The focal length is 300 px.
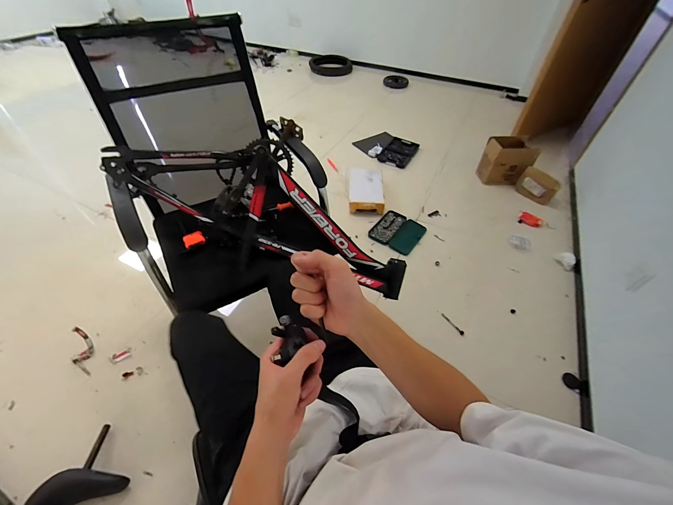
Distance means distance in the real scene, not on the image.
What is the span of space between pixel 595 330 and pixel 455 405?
956 millimetres

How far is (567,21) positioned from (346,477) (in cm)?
229.4

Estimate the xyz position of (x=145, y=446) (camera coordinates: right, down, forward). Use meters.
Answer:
(-0.595, 0.602, 0.923)

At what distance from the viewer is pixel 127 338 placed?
45.63 inches

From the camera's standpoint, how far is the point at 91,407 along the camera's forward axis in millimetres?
979

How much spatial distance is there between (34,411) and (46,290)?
1.711 ft

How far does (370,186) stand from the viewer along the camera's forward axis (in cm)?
171.4

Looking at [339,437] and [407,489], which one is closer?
[407,489]

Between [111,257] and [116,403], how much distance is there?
691mm

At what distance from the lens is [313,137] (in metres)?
2.204

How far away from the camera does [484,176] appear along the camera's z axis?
1.858m

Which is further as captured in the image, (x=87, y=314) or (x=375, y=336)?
(x=87, y=314)

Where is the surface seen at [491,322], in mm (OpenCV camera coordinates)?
(660, 297, 1264)

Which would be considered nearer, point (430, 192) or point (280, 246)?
point (280, 246)

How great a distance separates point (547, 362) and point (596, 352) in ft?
0.671

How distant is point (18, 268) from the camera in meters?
1.350

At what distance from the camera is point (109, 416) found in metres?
0.958

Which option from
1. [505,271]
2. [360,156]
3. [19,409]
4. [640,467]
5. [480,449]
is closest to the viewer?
[640,467]

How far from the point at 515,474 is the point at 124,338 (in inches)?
52.86

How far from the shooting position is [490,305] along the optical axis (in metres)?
1.318

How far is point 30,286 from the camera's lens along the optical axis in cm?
128.9

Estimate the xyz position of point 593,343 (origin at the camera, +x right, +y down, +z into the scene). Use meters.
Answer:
(0.857, 0.301, 0.987)

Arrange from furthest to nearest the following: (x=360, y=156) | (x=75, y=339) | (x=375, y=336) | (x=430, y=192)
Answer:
(x=360, y=156), (x=430, y=192), (x=75, y=339), (x=375, y=336)
